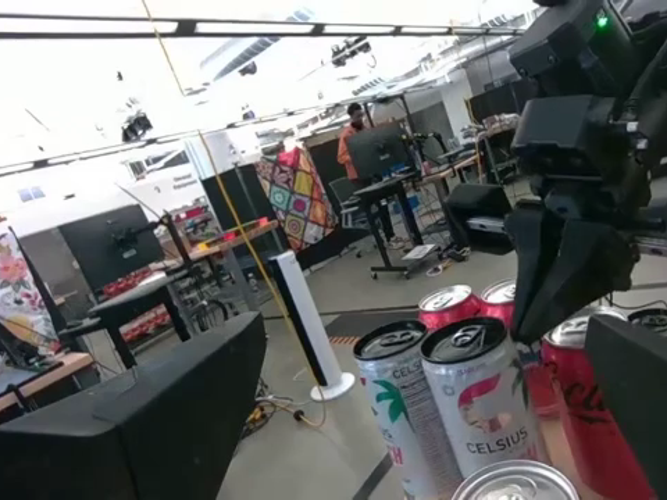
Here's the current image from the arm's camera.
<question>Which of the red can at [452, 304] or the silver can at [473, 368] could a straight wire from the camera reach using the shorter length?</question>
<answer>The silver can.</answer>
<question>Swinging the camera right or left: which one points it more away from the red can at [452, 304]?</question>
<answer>Left.</answer>
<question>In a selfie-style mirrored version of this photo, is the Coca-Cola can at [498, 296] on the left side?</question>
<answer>Yes.</answer>
